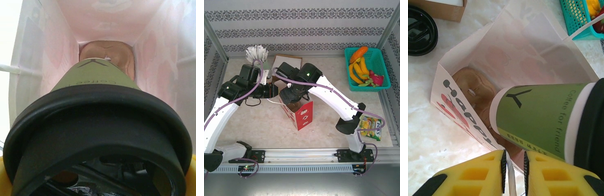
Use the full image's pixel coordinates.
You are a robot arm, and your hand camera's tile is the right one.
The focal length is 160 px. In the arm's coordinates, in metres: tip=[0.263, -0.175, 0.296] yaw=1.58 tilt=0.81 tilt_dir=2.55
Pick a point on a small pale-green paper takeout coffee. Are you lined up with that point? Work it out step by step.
Small pale-green paper takeout coffee: at (550, 118)
Spot straight below the gripper: (445, 137)
Error right in the picture ≈ 0.032 m
Error up in the picture ≈ 0.025 m
Picture right, in the arm's axes = (cos(yaw), sin(yaw)) = (cos(1.58), sin(1.58)) = (-0.009, 1.000)
Picture up, in the arm's axes = (-sin(yaw), cos(yaw)) = (-1.000, -0.009)
Move = error right × picture right + error up × picture up = 0.032 × (-0.009, 1.000) + 0.025 × (-1.000, -0.009) = (-0.025, 0.032) m
New position = tip + move = (0.263, -0.175) + (-0.025, 0.032) = (0.238, -0.143) m
Length of the move = √((-0.025)² + 0.032²) = 0.041 m
Lined up (within 0.02 m)? 0.041 ≥ 0.02, so no
